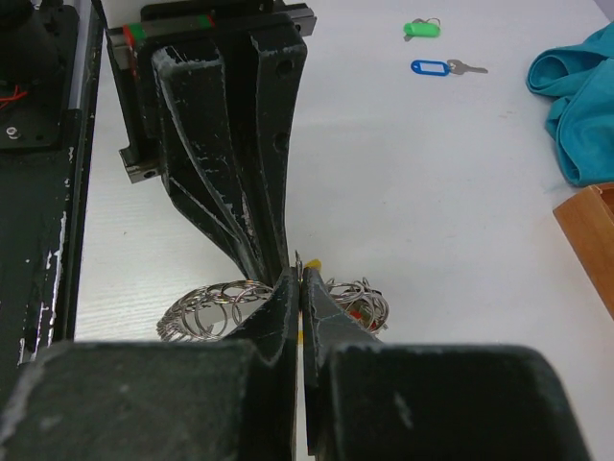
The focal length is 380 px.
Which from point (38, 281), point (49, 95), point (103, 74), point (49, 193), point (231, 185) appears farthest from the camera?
point (103, 74)

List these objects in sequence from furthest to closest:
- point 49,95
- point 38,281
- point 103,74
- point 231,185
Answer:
point 103,74 → point 49,95 → point 38,281 → point 231,185

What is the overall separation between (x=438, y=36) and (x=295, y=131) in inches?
10.08

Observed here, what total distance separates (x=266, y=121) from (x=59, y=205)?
0.26 m

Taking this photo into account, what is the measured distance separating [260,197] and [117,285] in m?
0.19

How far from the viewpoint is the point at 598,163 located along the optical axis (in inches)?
15.41

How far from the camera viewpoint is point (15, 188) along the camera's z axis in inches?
12.48

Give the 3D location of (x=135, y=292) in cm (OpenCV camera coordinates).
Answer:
(-13.5, 4.8, 29.4)

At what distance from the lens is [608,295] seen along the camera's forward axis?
335 mm

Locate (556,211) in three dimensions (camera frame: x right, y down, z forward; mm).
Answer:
(252, -20, 373)

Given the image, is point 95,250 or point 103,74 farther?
point 103,74

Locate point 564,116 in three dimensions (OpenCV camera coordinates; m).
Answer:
(0.281, -0.125, 0.404)

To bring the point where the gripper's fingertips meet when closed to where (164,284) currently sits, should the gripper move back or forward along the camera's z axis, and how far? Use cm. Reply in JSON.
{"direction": "forward", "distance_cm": 15.0}

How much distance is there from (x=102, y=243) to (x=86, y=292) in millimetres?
42

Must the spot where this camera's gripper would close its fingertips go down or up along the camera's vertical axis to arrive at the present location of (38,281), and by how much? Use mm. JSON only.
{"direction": "down", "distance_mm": 22}

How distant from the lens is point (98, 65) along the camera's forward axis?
392mm

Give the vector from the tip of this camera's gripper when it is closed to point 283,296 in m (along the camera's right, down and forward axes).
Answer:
(-0.005, 0.002, -0.041)

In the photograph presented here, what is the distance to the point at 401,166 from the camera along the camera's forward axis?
38.0cm

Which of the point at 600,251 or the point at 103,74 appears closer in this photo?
the point at 600,251

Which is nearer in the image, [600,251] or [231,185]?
[231,185]

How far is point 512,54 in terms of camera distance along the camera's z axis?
19.08 inches

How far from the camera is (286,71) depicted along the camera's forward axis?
139 mm

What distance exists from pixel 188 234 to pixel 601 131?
43.5 centimetres

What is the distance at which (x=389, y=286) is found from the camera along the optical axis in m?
0.32

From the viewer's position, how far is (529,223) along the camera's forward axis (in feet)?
1.21

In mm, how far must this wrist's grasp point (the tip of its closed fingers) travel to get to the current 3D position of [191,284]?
180

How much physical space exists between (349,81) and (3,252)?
368mm
